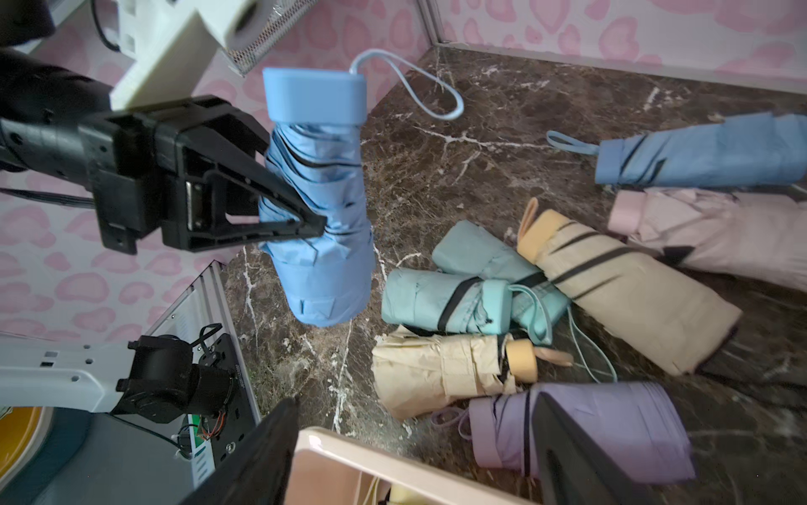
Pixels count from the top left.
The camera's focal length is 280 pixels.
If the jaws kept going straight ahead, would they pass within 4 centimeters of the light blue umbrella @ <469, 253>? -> Nope
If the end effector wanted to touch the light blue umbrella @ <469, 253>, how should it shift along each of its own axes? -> Right: 7.7 centimeters; down: 6.5 centimeters; forward: 24.6 centimeters
